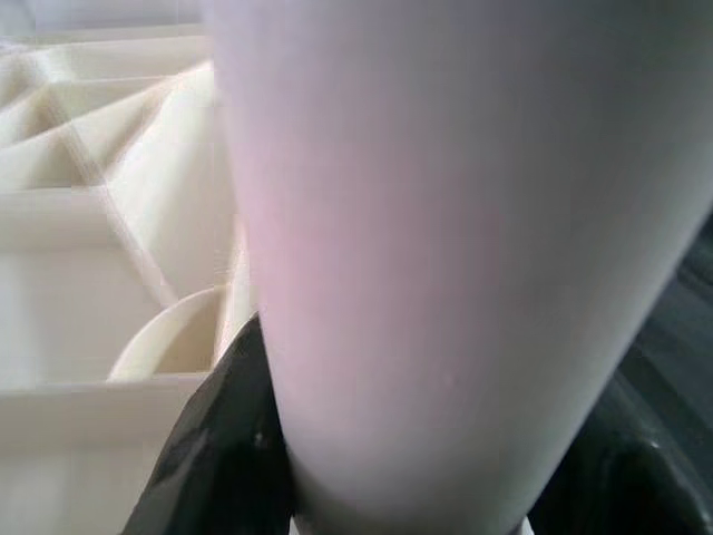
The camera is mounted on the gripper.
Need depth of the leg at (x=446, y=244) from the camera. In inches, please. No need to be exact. The camera is 2 inches from the leg at (x=446, y=244).
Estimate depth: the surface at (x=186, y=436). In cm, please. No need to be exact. That's 6 centimetres.
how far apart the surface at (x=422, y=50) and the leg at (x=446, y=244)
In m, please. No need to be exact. I get 0.02 metres.
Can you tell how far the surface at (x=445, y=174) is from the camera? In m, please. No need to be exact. The camera is 0.04 metres from the surface at (x=445, y=174).
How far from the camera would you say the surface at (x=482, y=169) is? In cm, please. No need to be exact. I'd estimate 4 centimetres.
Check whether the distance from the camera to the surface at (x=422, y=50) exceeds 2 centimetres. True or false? true
